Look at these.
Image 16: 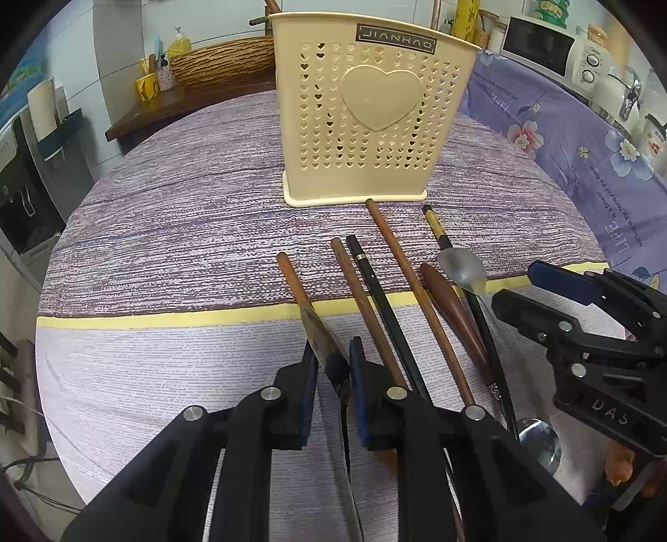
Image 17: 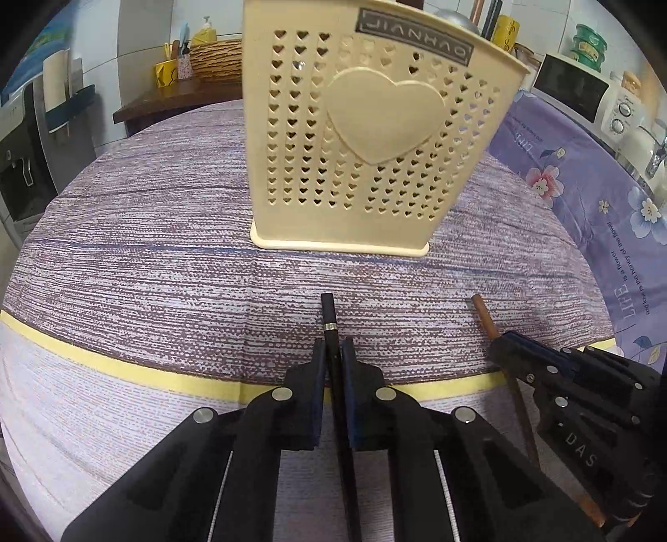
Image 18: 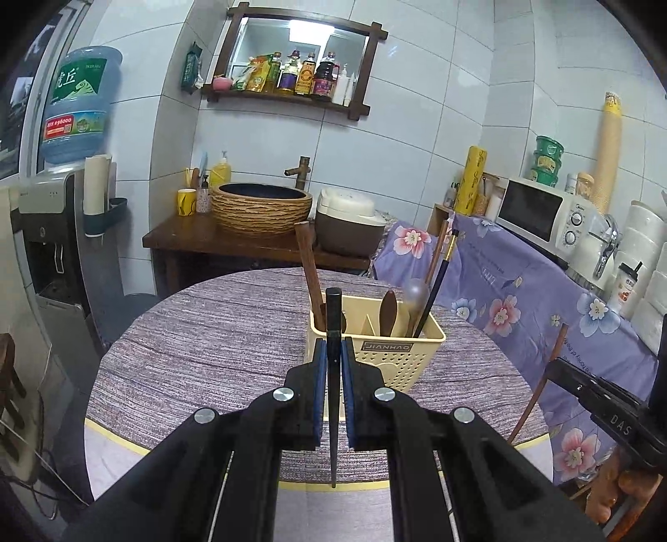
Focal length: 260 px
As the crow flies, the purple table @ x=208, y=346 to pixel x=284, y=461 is 22.0 centimetres.
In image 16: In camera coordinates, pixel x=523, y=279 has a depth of 18.1 centimetres.
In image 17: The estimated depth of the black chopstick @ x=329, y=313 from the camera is 14.0 centimetres.
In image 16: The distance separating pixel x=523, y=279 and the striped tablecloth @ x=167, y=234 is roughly 31.5 centimetres.
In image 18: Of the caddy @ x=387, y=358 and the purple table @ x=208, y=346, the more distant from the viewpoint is the purple table.
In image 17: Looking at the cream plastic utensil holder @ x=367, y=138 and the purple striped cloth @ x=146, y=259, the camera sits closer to the cream plastic utensil holder.
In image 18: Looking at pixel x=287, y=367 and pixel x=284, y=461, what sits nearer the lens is pixel x=284, y=461.
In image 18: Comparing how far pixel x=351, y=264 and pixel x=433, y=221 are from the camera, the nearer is pixel x=351, y=264.
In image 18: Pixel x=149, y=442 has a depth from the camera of 19.5 centimetres.
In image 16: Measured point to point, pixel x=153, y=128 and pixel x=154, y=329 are 74.3 centimetres apart.
